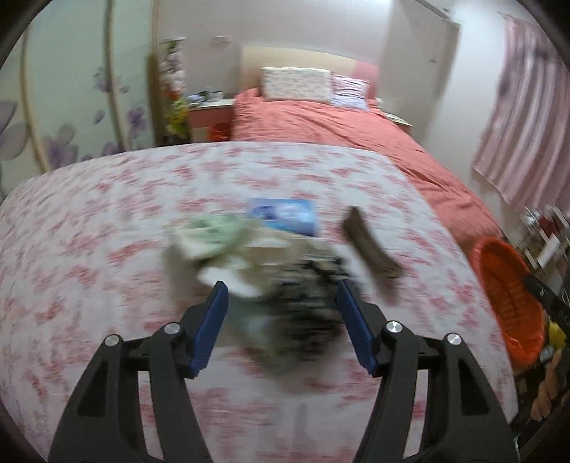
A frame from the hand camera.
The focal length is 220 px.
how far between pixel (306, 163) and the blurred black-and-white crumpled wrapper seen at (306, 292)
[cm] approx. 27.9 centimetres
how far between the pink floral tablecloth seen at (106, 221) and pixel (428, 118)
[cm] approx. 353.1 centimetres
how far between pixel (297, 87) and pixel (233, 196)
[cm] approx. 193.4 centimetres
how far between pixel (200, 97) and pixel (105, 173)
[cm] approx. 182.1 centimetres
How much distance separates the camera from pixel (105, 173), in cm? approx. 30.6 centimetres
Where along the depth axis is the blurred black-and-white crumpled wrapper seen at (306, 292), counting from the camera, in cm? approx. 13.9 centimetres
